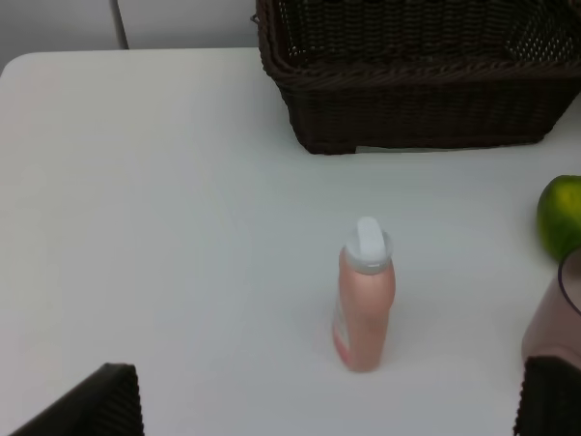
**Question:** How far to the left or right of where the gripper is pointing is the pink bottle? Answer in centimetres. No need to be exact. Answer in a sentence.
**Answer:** Compared with the fingertips, the pink bottle sits off to the side by 3 centimetres right.

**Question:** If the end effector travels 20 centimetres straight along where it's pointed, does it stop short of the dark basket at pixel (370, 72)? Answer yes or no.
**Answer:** Yes.

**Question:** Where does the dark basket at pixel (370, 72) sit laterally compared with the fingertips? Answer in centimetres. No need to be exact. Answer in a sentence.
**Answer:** Measured sideways from the fingers, the position of the dark basket at pixel (370, 72) is 4 centimetres right.

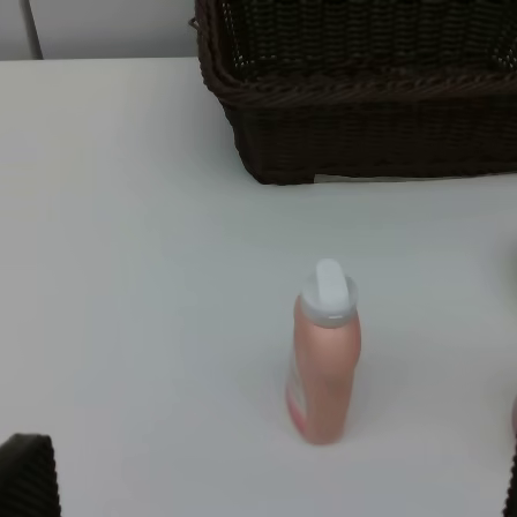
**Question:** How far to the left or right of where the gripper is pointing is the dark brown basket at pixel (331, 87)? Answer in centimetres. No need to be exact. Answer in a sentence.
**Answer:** Compared with the fingertips, the dark brown basket at pixel (331, 87) sits off to the side by 4 centimetres right.

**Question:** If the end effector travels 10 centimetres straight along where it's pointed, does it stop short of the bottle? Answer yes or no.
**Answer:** Yes.

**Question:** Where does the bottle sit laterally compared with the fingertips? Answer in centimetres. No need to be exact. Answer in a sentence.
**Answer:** Measured sideways from the fingers, the position of the bottle is 3 centimetres right.

